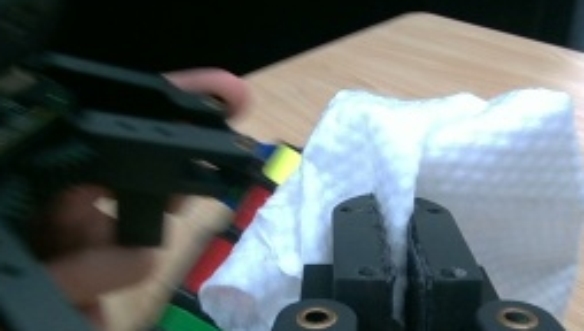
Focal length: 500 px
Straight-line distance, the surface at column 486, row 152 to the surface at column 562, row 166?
approx. 0.019m
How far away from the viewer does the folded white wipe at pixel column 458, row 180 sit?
approx. 0.097m
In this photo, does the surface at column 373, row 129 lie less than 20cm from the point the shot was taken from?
yep
